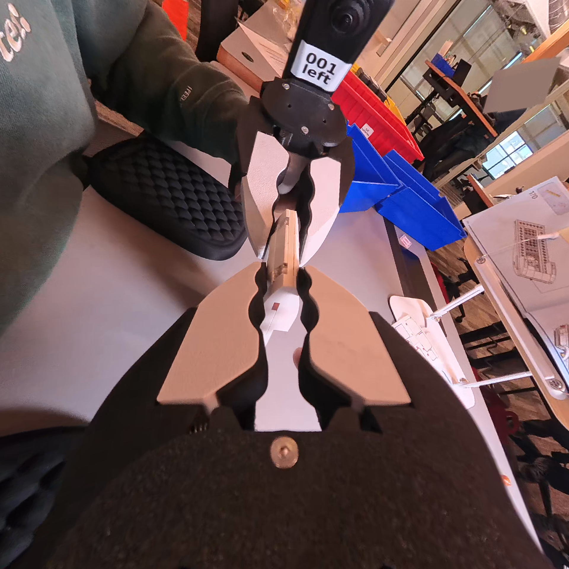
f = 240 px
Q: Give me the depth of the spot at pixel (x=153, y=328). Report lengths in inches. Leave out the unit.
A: 8.7
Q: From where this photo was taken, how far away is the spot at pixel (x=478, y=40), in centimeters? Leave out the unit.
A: 443.7
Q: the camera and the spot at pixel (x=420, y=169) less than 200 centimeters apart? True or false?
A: False.
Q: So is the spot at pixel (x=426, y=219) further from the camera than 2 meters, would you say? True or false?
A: False.
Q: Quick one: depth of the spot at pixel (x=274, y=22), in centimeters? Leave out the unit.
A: 99.9
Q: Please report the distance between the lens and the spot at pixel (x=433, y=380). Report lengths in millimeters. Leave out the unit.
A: 68
